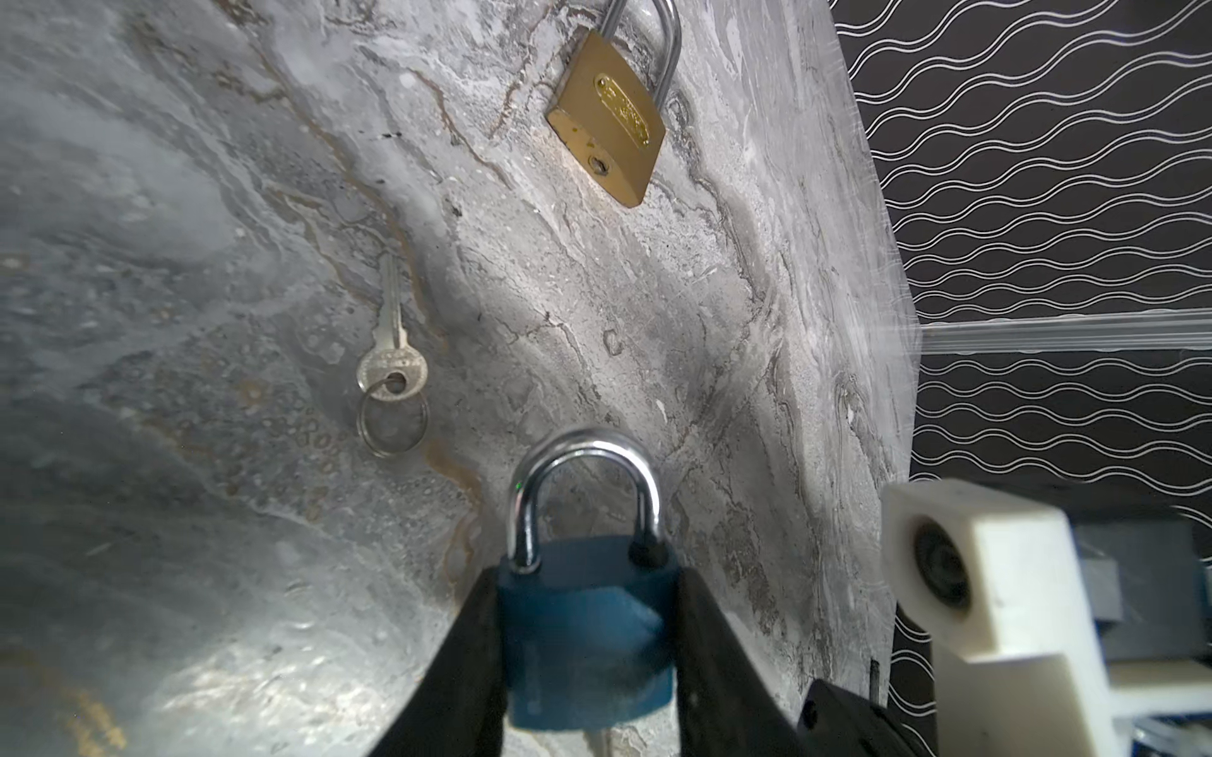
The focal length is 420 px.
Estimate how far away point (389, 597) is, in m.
0.132
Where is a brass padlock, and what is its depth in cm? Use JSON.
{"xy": [603, 114], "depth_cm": 18.1}
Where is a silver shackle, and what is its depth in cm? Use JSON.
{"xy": [666, 82], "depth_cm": 23.2}
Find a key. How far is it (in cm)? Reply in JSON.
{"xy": [393, 361], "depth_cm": 13.4}
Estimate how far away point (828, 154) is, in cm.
42.5
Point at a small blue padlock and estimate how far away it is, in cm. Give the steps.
Pixel: (587, 605)
Endpoints: (497, 578), (677, 578)
Size in pixels = 677 − 497 = 180 px
Real size ≈ 3.6 cm
Depth = focal length × real size / size in pixels = 420 × 3.6 / 180 = 8.4 cm
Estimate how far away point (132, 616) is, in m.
0.095
